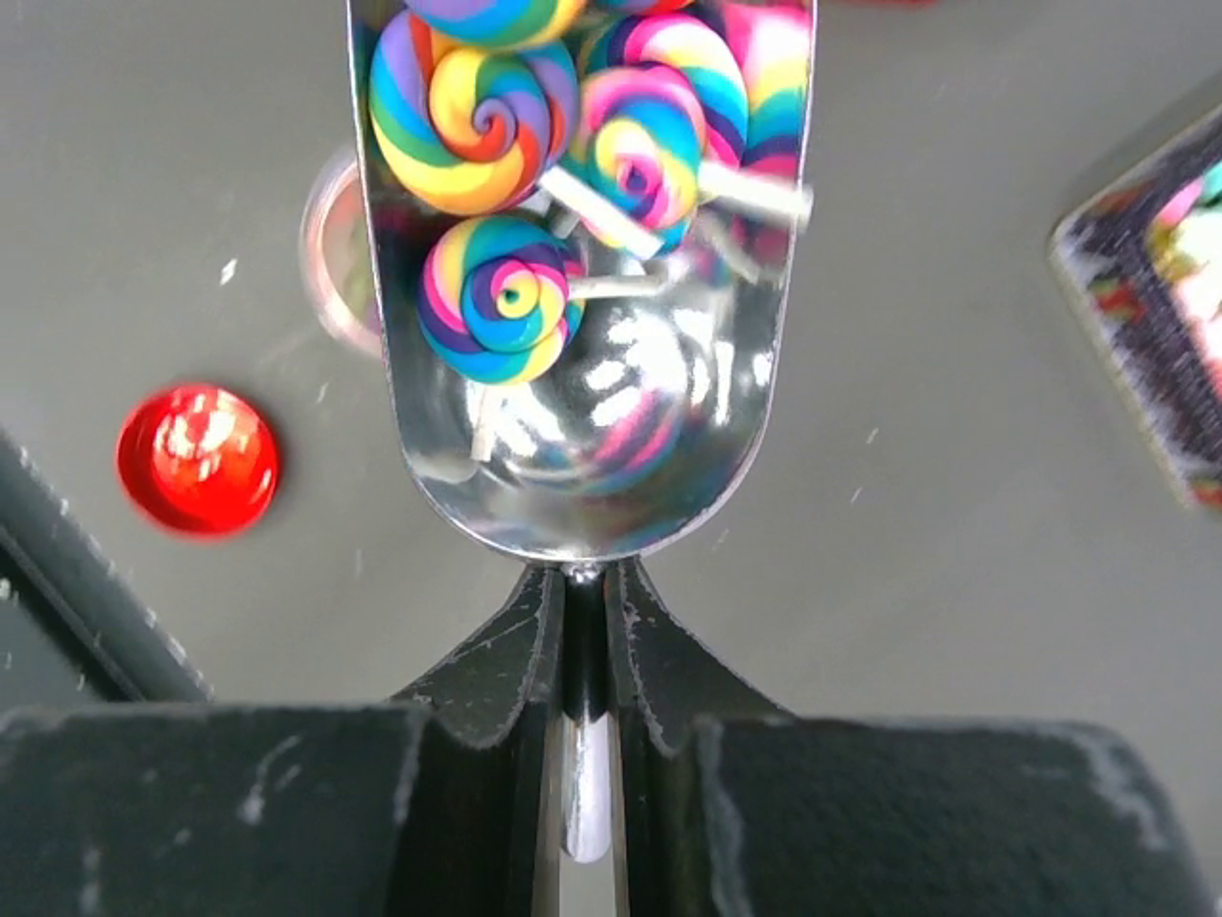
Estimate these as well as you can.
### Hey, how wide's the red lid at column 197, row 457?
Approx. 0.07 m.

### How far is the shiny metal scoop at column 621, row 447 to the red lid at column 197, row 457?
Approx. 0.26 m.

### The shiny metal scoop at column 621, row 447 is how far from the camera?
Approx. 0.12 m.

